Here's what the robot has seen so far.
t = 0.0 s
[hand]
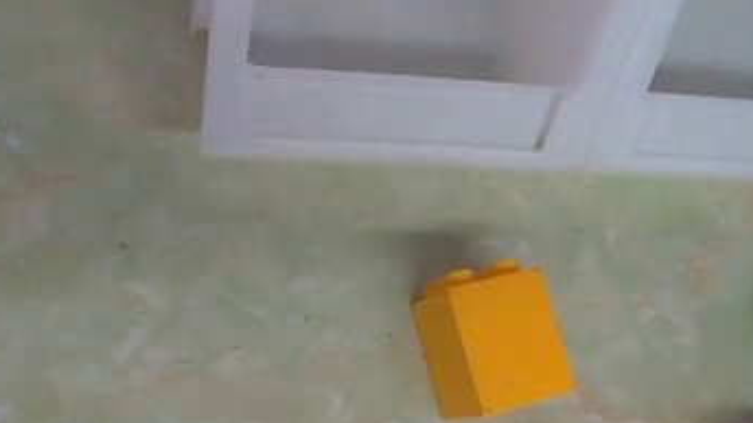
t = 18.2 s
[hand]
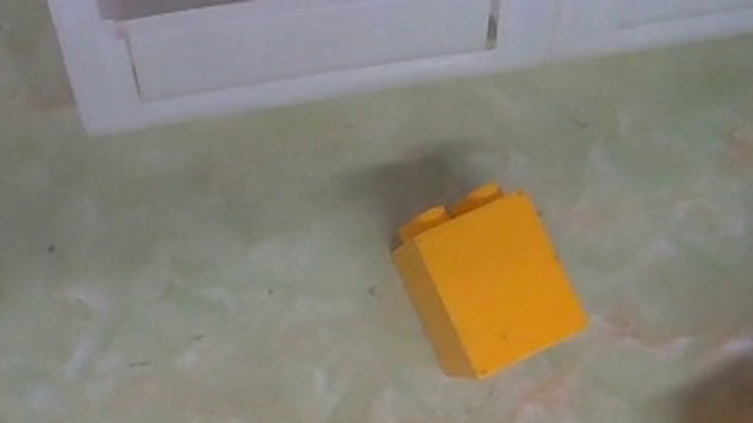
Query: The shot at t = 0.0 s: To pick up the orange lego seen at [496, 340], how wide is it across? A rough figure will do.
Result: Probably around 42 millimetres.
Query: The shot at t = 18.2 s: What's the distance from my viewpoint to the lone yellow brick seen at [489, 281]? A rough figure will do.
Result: 212 millimetres or so.
